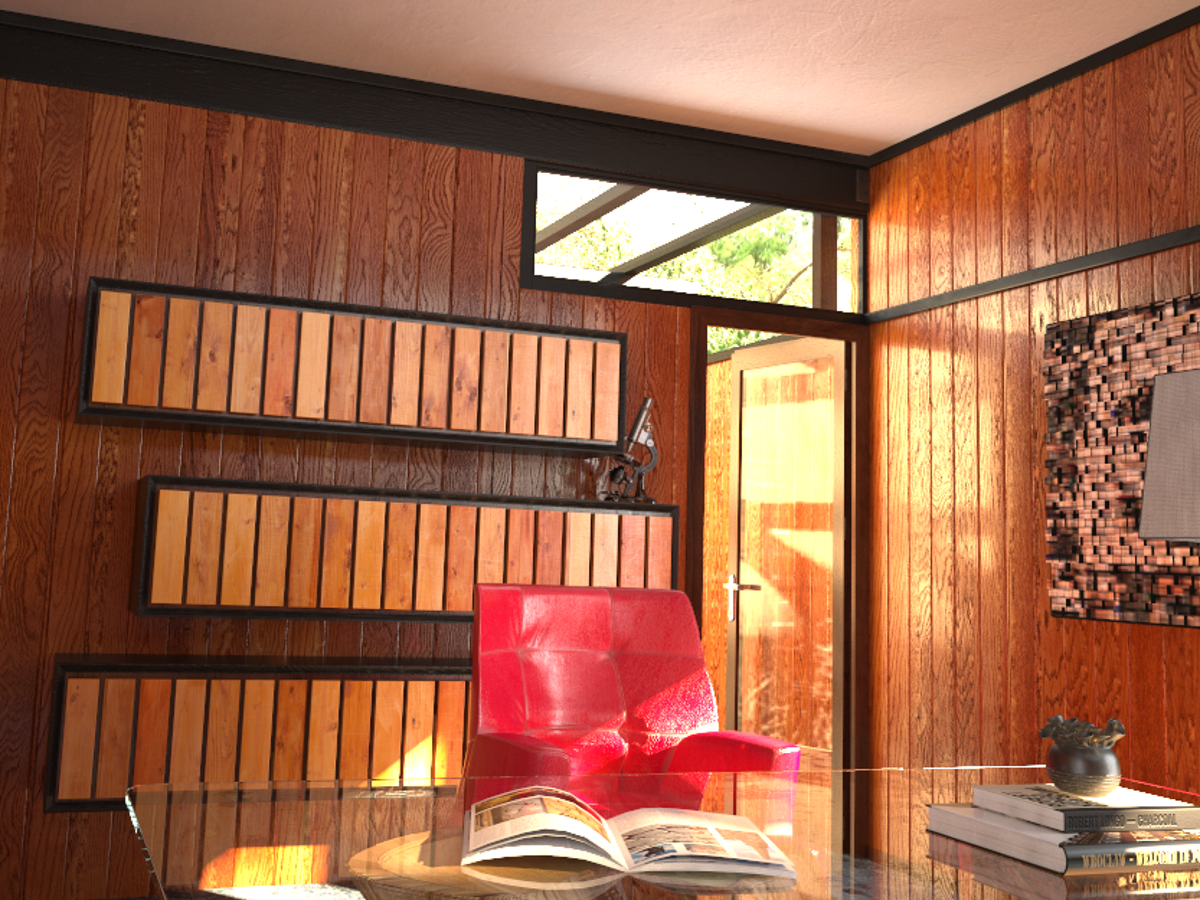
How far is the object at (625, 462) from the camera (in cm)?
417.2
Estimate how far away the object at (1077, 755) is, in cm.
191.3
